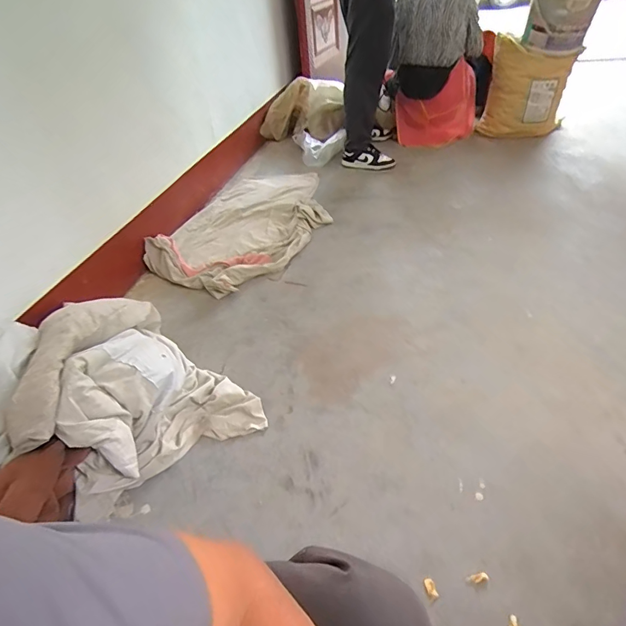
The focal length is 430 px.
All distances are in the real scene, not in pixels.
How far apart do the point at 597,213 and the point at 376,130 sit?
4.163 ft

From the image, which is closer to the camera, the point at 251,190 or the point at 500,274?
the point at 500,274

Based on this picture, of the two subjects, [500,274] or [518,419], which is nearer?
[518,419]

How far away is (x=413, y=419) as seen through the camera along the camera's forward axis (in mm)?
1023

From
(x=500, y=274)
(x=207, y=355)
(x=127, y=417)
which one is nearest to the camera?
(x=127, y=417)

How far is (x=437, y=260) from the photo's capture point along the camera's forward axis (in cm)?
149.7

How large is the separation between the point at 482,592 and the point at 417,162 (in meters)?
2.041

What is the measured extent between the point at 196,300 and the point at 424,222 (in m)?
0.959

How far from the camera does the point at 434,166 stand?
2.246 m

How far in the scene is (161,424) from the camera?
38.30 inches

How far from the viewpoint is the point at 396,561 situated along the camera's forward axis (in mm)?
808

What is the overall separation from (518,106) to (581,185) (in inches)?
26.49

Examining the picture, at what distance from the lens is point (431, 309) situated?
4.280 ft

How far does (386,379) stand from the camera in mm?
1118

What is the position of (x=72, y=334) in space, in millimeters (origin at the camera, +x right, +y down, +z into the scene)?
(-506, 45, 899)

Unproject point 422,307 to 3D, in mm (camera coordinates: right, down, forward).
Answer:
(337, -18, 1318)

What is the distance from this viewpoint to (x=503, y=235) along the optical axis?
1606mm

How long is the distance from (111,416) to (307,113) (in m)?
2.390

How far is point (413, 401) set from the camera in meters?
1.058

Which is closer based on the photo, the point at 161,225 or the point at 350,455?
the point at 350,455

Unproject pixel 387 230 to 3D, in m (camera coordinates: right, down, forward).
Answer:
(0.297, -0.330, 1.714)

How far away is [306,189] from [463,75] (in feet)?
3.713

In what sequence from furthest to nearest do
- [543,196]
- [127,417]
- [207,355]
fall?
1. [543,196]
2. [207,355]
3. [127,417]
